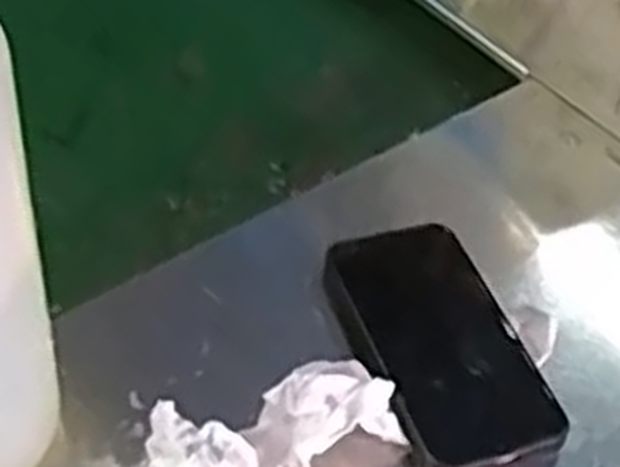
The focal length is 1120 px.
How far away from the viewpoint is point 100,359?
1.737 feet

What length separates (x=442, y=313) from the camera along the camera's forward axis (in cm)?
56.7

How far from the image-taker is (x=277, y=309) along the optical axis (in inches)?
22.18

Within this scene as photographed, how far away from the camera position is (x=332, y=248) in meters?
0.591

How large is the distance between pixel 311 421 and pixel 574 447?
0.131 meters

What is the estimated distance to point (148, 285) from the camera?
0.566 m

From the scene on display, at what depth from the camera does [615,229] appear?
0.626m

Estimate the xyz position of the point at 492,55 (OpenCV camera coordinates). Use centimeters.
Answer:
(11.9, -11.6, 72.3)

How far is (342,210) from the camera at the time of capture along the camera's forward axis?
60.6 cm

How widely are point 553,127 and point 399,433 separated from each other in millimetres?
259

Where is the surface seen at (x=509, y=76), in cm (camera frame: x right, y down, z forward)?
(12.9, -10.2, 71.8)

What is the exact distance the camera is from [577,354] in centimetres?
55.8

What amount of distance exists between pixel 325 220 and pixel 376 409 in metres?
0.136

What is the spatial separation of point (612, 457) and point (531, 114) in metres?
0.250

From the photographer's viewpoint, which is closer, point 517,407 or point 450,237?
point 517,407

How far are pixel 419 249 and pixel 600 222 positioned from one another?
11.3cm

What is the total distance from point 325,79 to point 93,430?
1.098 ft

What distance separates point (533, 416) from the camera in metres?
0.511

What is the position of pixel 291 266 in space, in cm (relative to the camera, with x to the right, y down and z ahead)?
(-1.0, 1.8, 58.3)
